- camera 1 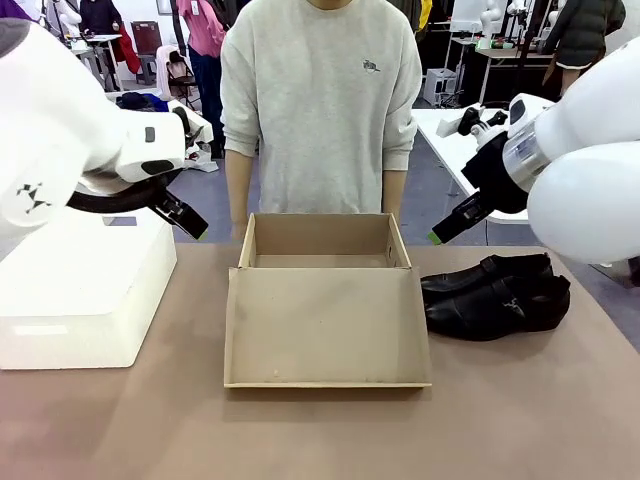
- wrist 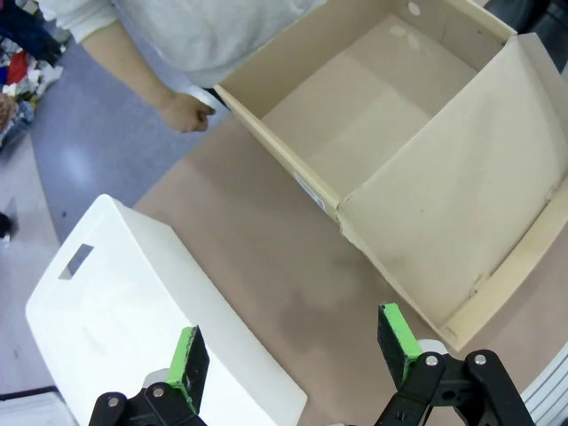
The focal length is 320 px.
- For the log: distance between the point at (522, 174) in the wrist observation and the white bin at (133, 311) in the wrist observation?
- 54.1cm.
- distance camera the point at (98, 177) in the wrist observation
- 182.0cm.
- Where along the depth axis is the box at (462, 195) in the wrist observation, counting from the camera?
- 30.7cm.
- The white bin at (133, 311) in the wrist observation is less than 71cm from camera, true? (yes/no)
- Yes.
